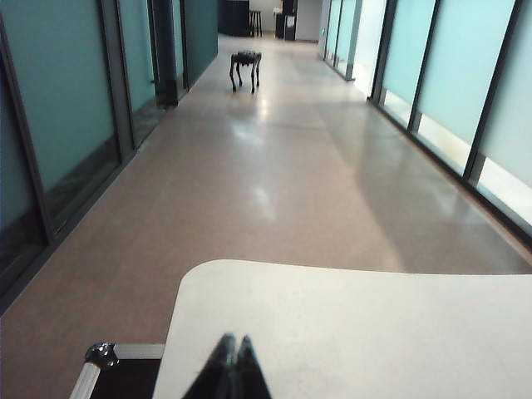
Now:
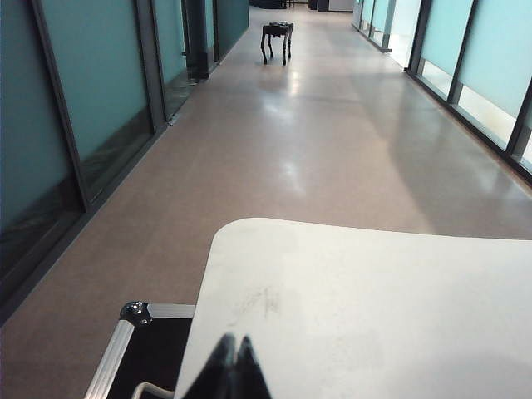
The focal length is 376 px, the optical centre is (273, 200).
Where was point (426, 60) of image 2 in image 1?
[387, 89]
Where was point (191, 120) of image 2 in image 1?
[160, 148]
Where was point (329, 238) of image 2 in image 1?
[293, 279]
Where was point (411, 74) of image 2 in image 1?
[373, 102]
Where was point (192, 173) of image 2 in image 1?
[161, 201]
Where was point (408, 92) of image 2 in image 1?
[371, 120]
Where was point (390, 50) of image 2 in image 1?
[353, 79]
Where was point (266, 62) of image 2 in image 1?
[235, 90]
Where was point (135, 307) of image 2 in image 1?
[101, 349]
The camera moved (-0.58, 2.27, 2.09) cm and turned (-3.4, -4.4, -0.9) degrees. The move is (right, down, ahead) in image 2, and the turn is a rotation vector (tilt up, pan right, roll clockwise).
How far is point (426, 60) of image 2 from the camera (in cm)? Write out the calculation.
Same point in image 1: (387, 89)
Lens distortion: small
Without the rotation = (387, 89) rotated by (3.4, 4.4, 0.9) degrees = (424, 63)
Parallax in y = 63 − 60 = 3 px, too small to triangulate
Depth by eye ≈ 382.9 cm
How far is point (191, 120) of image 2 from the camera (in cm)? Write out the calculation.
Same point in image 1: (160, 148)
Lens distortion: small
Without the rotation = (160, 148) rotated by (3.4, 4.4, 0.9) degrees = (191, 125)
Parallax in y = 125 − 120 = 5 px, too small to triangulate
Depth by eye ≈ 286.1 cm
